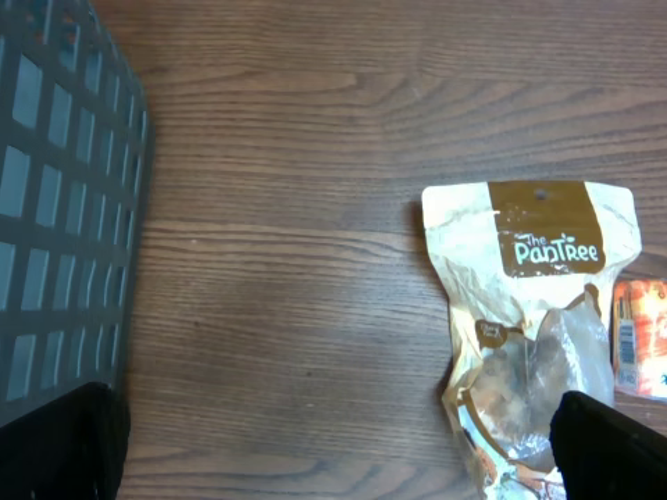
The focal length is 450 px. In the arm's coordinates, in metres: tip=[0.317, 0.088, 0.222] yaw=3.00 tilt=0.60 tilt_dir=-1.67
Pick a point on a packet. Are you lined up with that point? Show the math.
Packet: at (664, 342)
Where the gripper would land if lowered vertically: (343, 344)
Offset right in the image ≈ 0.208 m
Offset up in the image ≈ 0.005 m
Image right, in the arm's axes = (cos(yaw), sin(yaw)) = (cos(3.00), sin(3.00)) = (-0.990, 0.141)
Image up, in the arm's axes = (-sin(yaw), cos(yaw)) = (-0.141, -0.990)
Move = offset right × image right + offset up × image up = 0.208 × (-0.990, 0.141) + 0.005 × (-0.141, -0.990) = (-0.207, 0.024) m
Goal = tip + move = (0.317, 0.088) + (-0.207, 0.024) = (0.110, 0.112) m
Length of the move = √((-0.207)² + 0.024²) = 0.208 m
Lined up (within 0.02 m)? 0.208 ≥ 0.02, so no
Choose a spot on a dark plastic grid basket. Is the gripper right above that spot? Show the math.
Dark plastic grid basket: at (22, 132)
Where the gripper would land if lowered vertically: (343, 344)
Offset right in the image ≈ -0.125 m
Offset up in the image ≈ 0.090 m
Image right, in the arm's axes = (cos(yaw), sin(yaw)) = (cos(3.00), sin(3.00)) = (-0.990, 0.141)
Image up, in the arm's axes = (-sin(yaw), cos(yaw)) = (-0.141, -0.990)
Move = offset right × image right + offset up × image up = -0.125 × (-0.990, 0.141) + 0.090 × (-0.141, -0.990) = (0.111, -0.107) m
Goal = tip + move = (0.317, 0.088) + (0.111, -0.107) = (0.428, -0.019) m
Length of the move = √(0.111² + (-0.107)²) = 0.154 m
Lined up (within 0.02 m)? 0.154 ≥ 0.02, so no
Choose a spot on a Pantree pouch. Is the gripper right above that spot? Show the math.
Pantree pouch: at (532, 242)
Where the gripper would land if lowered vertically: (343, 344)
Offset right in the image ≈ 0.118 m
Offset up in the image ≈ 0.067 m
Image right, in the arm's axes = (cos(yaw), sin(yaw)) = (cos(3.00), sin(3.00)) = (-0.990, 0.141)
Image up, in the arm's axes = (-sin(yaw), cos(yaw)) = (-0.141, -0.990)
Move = offset right × image right + offset up × image up = 0.118 × (-0.990, 0.141) + 0.067 × (-0.141, -0.990) = (-0.126, -0.050) m
Goal = tip + move = (0.317, 0.088) + (-0.126, -0.050) = (0.191, 0.038) m
Length of the move = √((-0.126)² + (-0.050)²) = 0.136 m
Lined up (within 0.02 m)? 0.136 ≥ 0.02, so no
